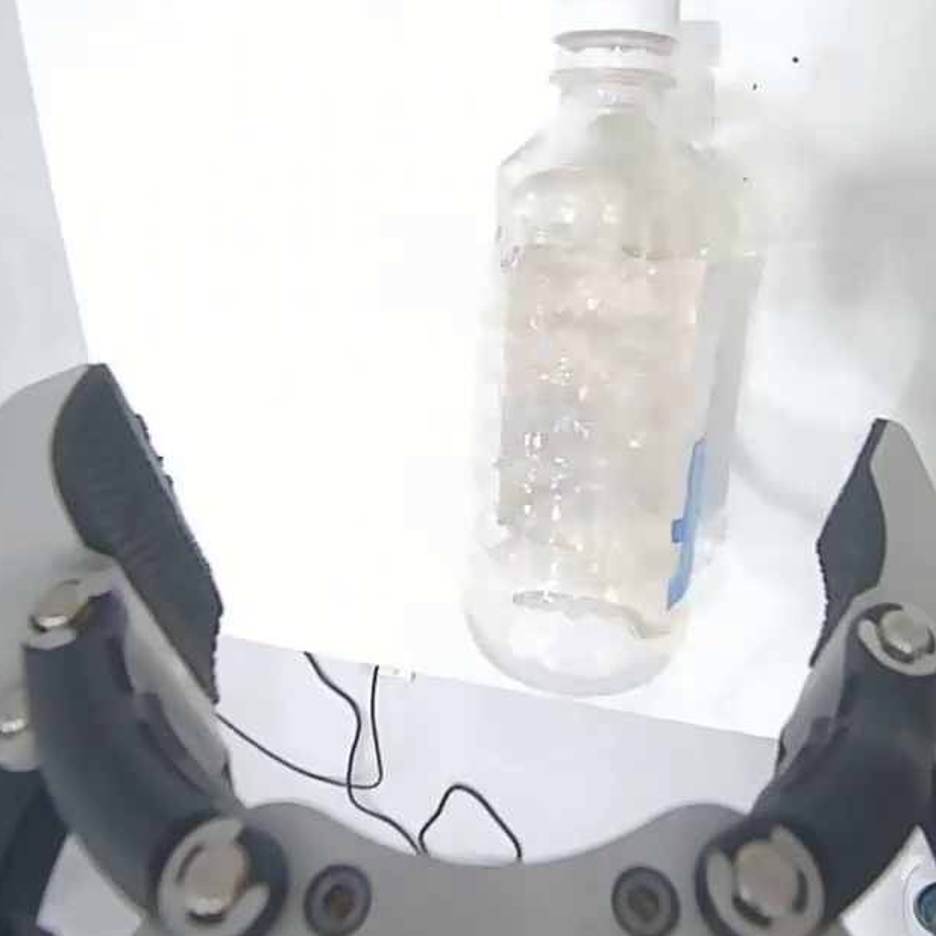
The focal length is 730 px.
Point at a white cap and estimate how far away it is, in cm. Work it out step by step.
Location: (595, 2)
Edge pixels: (552, 7), (680, 7)
Size in pixels = 680 - 552 = 128 px
True size ≈ 3.6 cm
Depth = focal length * true size / size in pixels = 730 * 3.6 / 128 = 20.5 cm
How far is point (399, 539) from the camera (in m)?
0.28
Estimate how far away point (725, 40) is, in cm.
19.5
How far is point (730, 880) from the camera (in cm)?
5.6
